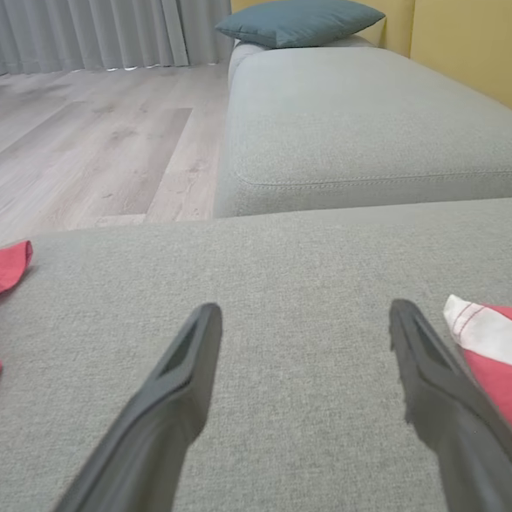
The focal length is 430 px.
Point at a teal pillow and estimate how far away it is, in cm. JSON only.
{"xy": [309, 20], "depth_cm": 148.9}
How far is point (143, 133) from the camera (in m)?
1.90
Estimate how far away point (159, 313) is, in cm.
28.3
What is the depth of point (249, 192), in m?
0.58
